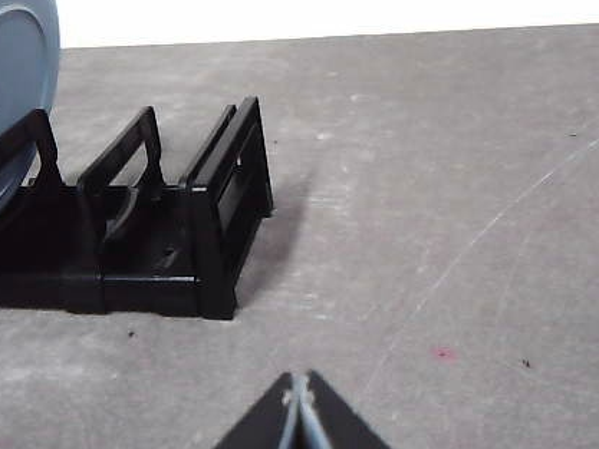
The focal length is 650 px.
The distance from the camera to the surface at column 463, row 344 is 30.4 cm.
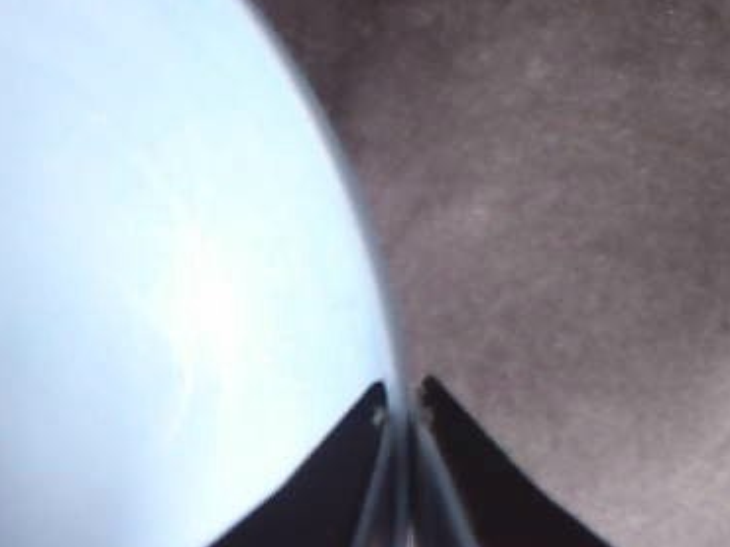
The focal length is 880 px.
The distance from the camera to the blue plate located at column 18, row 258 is 17.1 cm.
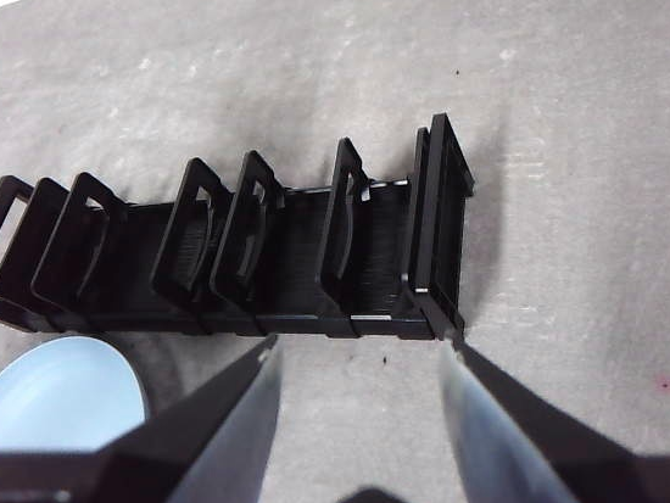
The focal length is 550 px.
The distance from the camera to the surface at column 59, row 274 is 43.4 cm.
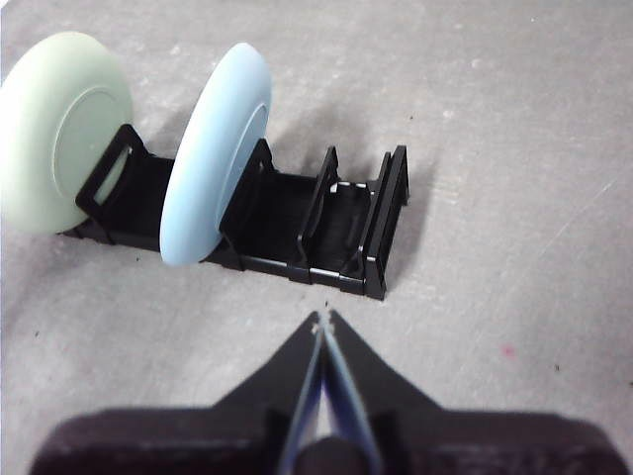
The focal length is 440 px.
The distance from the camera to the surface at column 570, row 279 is 38.3 cm.
